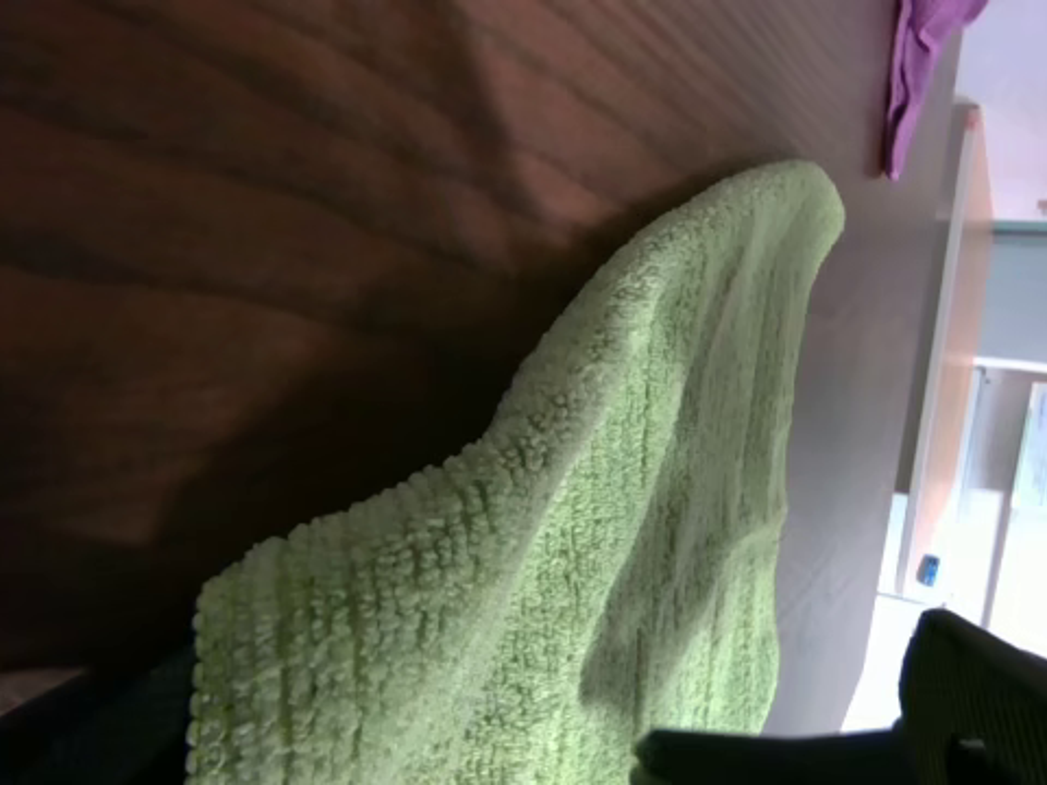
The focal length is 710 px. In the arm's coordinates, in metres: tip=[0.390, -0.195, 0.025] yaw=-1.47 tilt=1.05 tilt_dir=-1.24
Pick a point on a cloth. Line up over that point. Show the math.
Cloth: pixel (415, 668)
Spot straight below the gripper: (469, 610)
Gap right in the picture ≈ -0.013 m
Gap up in the picture ≈ -0.002 m
Picture right, in the arm's axes = (cos(yaw), sin(yaw)) = (cos(-1.47), sin(-1.47)) = (0.101, -0.995)
Picture up, in the arm's axes = (-sin(yaw), cos(yaw)) = (0.995, 0.101)
Move = gap right * picture right + gap up * picture up = -0.013 * (0.101, -0.995) + (-0.002) * (0.995, 0.101) = (-0.003, 0.013) m
Goal = tip + move = (0.390, -0.195) + (-0.003, 0.013) = (0.387, -0.182) m
Distance to move = sqrt((-0.003)^2 + 0.013^2) = 0.013 m
Lined up to begin with (within 0.02 m)? 0.013 < 0.02, so yes
